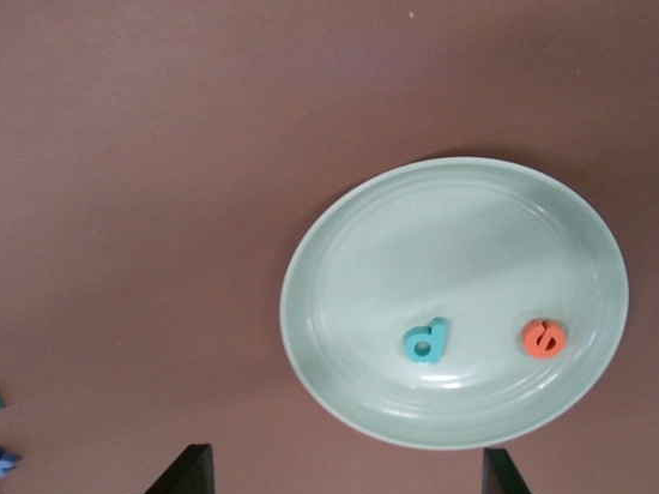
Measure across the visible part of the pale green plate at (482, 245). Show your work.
Real size ≈ 19.6 cm
Edge pixels: (280, 303), (627, 303)
Size in the image = 627 − 280 = 347 px
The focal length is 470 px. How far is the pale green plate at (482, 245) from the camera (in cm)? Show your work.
Depth = focal length × real size / size in the image = 470 × 19.6 / 347 = 26.5 cm
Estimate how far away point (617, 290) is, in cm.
25.9
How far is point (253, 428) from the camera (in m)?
0.353
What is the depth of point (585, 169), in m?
0.245
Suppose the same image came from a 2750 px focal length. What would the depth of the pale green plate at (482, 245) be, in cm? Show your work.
Depth = focal length × real size / size in the image = 2750 × 19.6 / 347 = 155.3 cm
